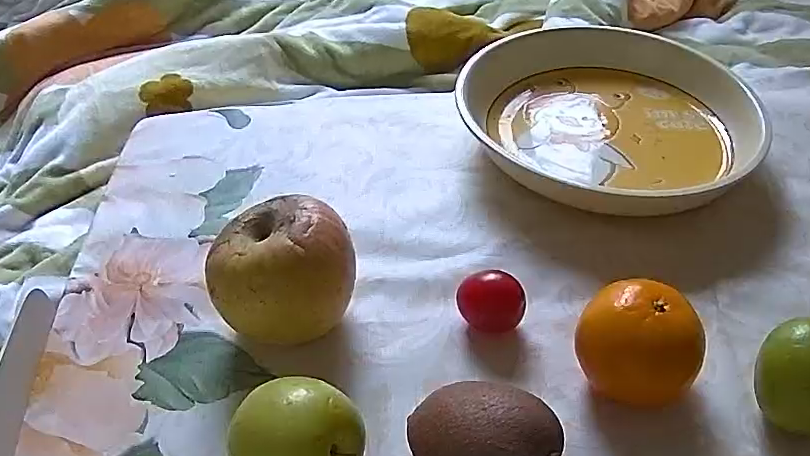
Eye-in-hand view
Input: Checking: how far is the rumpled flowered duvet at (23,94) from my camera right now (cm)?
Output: 86.8
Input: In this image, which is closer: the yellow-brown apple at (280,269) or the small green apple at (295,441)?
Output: small green apple
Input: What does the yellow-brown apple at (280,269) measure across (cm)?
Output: 6.9
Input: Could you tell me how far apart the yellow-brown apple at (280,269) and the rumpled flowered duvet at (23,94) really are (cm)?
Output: 78.0
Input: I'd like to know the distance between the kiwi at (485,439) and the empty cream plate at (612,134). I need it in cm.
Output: 26.1
